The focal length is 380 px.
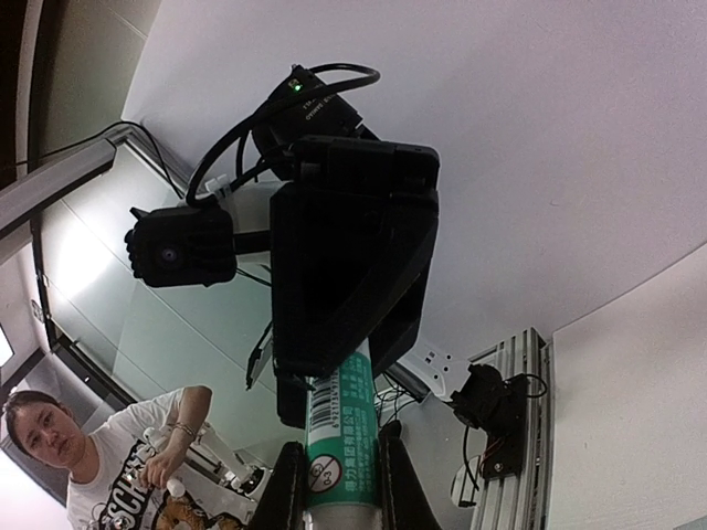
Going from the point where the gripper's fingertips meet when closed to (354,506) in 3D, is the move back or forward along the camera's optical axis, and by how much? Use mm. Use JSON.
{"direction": "back", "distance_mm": 24}

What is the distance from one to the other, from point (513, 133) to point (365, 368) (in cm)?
49.4

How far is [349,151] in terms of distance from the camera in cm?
15.6

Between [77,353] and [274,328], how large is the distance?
3885 mm

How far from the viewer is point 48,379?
2800 millimetres

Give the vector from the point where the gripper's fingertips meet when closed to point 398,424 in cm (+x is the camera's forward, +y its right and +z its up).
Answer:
(73.4, 12.3, -31.8)

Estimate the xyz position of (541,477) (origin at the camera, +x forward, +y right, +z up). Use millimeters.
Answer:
(443, 285, -308)

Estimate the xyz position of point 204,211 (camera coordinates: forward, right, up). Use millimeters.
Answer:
(175, -68, 26)

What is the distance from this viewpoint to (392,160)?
155 millimetres

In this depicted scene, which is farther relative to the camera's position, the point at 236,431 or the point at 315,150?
the point at 236,431

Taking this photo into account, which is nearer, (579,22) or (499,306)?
(579,22)

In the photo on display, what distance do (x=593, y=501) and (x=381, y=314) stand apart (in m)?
0.477

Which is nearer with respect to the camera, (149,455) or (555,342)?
(555,342)

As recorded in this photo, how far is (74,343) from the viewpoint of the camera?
2.974m

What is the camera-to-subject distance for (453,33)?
17.12 inches

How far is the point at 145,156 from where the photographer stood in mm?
724

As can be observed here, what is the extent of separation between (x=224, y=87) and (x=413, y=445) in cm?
80.2

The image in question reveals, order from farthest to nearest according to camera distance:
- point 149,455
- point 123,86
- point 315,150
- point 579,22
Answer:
point 123,86, point 149,455, point 579,22, point 315,150

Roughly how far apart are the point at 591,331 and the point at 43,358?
4213 mm

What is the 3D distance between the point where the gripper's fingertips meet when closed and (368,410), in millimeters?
15

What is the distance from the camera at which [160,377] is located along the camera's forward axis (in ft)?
7.873

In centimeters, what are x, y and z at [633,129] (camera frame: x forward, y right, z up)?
(40.4, 40.5, 19.1)

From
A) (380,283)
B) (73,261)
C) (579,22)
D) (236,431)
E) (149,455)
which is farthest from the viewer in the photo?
(236,431)

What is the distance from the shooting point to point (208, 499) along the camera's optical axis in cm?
88.0

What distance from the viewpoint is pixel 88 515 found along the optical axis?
2.271ft

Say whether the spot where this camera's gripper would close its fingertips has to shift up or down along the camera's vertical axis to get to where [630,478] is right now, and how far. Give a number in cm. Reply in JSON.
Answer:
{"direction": "down", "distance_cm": 21.2}

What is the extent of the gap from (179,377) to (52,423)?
63.09 inches
